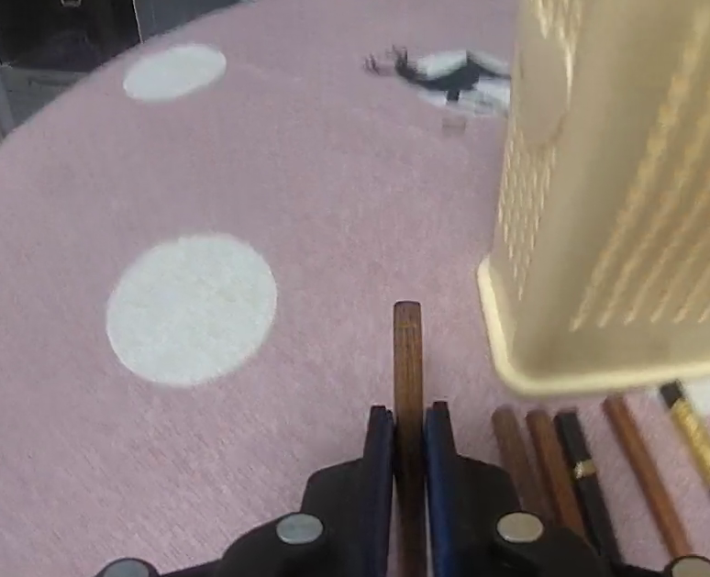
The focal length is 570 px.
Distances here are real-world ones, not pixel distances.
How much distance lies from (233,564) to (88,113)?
31.0cm

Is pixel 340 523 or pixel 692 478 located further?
pixel 692 478

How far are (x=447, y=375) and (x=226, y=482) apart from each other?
79 millimetres

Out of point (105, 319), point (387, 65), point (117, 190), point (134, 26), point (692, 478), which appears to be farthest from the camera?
point (134, 26)

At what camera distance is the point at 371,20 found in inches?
14.37

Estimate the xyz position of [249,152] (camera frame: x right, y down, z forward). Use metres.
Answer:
(-0.052, -0.066, 0.266)

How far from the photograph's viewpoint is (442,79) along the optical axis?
307 mm

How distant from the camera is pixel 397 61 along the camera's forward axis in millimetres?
321

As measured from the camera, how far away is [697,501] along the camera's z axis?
14.5 centimetres

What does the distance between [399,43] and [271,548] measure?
13.09 inches

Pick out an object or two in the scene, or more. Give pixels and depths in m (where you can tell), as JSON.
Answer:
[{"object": "brown wooden chopstick", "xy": [409, 357]}, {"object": "pink polka-dot tablecloth", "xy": [39, 230], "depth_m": 0.238}]

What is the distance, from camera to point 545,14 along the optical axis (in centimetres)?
11.2

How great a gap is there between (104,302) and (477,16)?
0.320m

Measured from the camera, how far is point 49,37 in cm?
68.0

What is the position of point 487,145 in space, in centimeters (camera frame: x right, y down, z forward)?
(6.4, -7.0, 26.4)

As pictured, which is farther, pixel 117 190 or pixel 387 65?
pixel 387 65

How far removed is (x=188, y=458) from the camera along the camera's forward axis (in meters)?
0.167

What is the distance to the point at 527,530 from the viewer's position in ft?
0.241
